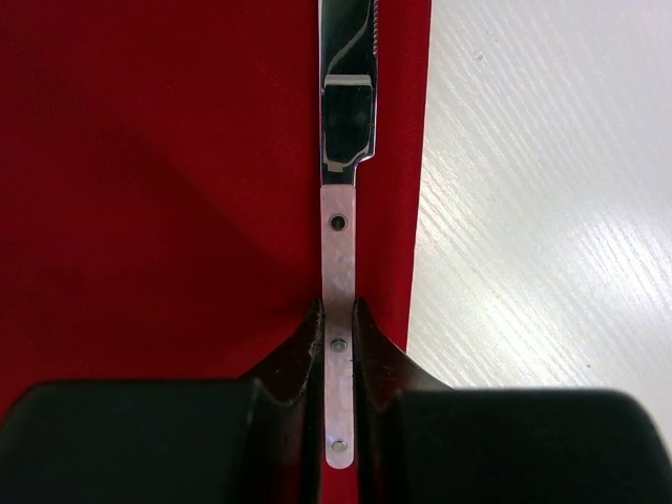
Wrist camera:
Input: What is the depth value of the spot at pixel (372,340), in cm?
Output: 10.3 cm
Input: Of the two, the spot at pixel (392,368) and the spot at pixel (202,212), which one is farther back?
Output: the spot at pixel (202,212)
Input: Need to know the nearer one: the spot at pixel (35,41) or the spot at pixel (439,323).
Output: the spot at pixel (35,41)
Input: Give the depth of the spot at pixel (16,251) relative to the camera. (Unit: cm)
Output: 12.0 cm
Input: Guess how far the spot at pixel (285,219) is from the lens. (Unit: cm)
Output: 13.7 cm
